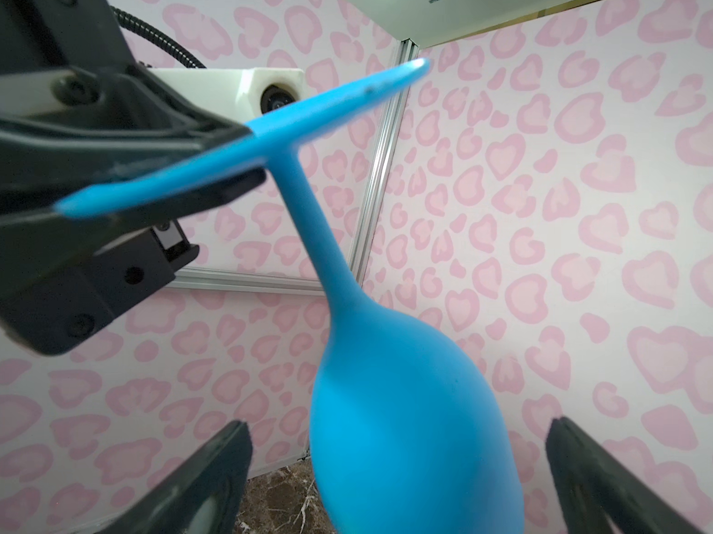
How far forward of the tool tip is the stem located at (343, 293), along the tool axis? 1.0 centimetres
What left/right and up/down correction puts the stem located at (343, 293) dead ahead of the jaws? left 1.4 centimetres and up 4.2 centimetres
